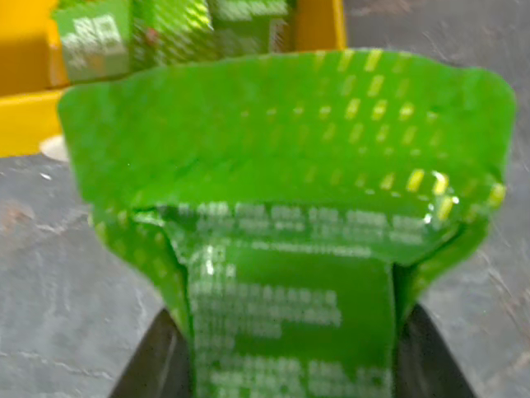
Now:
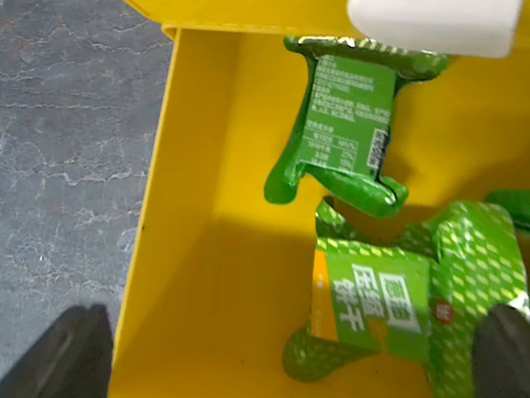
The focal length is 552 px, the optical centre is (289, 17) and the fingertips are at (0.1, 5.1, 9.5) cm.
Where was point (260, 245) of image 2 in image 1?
[9, 53]
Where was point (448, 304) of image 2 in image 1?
[154, 29]
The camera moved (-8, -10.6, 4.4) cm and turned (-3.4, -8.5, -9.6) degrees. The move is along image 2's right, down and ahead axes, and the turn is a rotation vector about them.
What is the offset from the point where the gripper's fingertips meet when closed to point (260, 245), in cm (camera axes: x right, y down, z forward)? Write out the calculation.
In image 1: (9, 53)
Lens distortion: small
Without the rotation = (9, 53) rotated by (3.4, 8.5, 9.6) degrees = (106, -19)
Shift in y = -19 − 245 = -264 px
Pixels from centre = -19 − 17 = -36 px
Depth = (focal length × move down − pixels from centre × move ahead) / shift = (552 × (-10.6) − (-36) × 4.4) / (-264) = (-5851.2 − (-158.4)) / (-264) = -5692.8 / (-264) = 21.6 cm
Right of the camera ≈ -1.1 cm
Down from the camera ≈ 8.3 cm
From the fingertips = (right, down, depth) − fingertips = (-1.1, 8.3, 21.6) − (0.1, 5.1, 9.5) = (-1.2, 3.2, 12.1) cm
Between the fingers? no
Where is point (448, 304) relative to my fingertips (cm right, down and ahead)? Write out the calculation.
In image 1: (154, 29)
Lens distortion: small
Without the rotation = (154, 29) rotated by (3.4, 8.5, 9.6) degrees = (240, -19)
Shift in y = -19 − 304 = -323 px
Pixels from centre = -19 − 17 = -36 px
Depth = (focal length × move down − pixels from centre × move ahead) / shift = (552 × (-10.6) − (-36) × 4.4) / (-323) = (-5851.2 − (-158.4)) / (-323) = -5692.8 / (-323) = 17.6 cm
Right of the camera ≈ 5.1 cm
Down from the camera ≈ 8.5 cm
From the fingertips = (right, down, depth) − fingertips = (5.1, 8.5, 17.6) − (0.1, 5.1, 9.5) = (5.0, 3.4, 8.1) cm
Between the fingers? no
